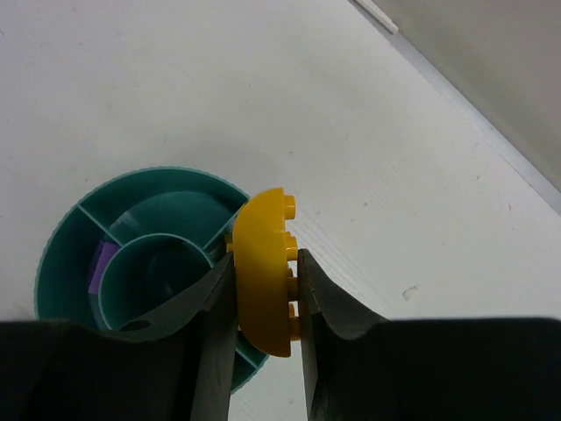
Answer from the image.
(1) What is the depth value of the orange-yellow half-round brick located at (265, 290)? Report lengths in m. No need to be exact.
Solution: Roughly 0.13 metres.
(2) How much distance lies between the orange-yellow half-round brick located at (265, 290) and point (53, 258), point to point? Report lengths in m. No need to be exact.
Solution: Roughly 0.15 metres.
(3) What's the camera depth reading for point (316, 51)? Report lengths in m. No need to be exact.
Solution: Roughly 0.35 metres.
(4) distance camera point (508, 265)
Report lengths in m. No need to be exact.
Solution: Roughly 0.35 metres.
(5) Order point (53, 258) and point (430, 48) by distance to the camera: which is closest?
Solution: Point (53, 258).
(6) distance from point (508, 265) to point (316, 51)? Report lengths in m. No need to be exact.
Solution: Roughly 0.29 metres.
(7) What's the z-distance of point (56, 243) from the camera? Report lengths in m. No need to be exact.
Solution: Roughly 0.20 metres.
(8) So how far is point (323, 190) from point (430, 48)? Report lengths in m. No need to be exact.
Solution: Roughly 0.20 metres.
